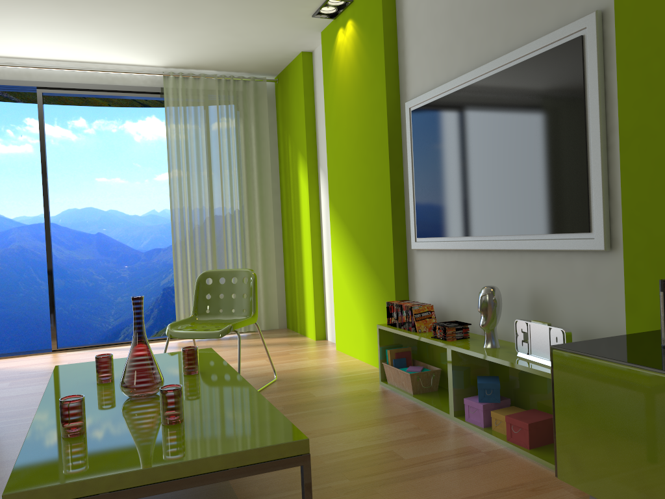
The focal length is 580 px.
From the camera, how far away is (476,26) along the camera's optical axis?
2994 millimetres

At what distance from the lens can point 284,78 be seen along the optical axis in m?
5.73

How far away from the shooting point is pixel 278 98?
5.96 m

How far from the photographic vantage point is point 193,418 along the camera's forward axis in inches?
77.5

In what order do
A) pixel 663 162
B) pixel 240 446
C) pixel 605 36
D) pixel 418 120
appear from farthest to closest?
pixel 418 120
pixel 605 36
pixel 663 162
pixel 240 446

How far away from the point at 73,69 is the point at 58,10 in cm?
122

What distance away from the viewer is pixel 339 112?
176 inches

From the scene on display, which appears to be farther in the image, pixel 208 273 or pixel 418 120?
pixel 208 273

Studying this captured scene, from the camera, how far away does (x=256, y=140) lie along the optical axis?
19.1 ft

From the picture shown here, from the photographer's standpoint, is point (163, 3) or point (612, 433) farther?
point (163, 3)

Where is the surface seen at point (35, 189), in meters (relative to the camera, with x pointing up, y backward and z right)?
(1.12, -10.72, -5.53)

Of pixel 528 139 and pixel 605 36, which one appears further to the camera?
pixel 528 139

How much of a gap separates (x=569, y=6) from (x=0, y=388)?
13.7 ft

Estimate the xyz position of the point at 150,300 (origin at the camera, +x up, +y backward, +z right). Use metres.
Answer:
(-1.02, -11.48, -3.63)

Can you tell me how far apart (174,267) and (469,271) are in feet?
10.9

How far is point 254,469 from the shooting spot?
1662 millimetres

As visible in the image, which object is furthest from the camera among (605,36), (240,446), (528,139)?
(528,139)

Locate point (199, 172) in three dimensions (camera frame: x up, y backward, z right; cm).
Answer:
(75, -564, -131)

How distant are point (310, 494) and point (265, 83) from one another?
4.83 meters

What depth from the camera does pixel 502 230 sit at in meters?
2.84

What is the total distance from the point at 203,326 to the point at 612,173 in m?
2.54

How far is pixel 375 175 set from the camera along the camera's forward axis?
13.0ft

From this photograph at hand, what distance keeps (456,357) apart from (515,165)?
3.22ft
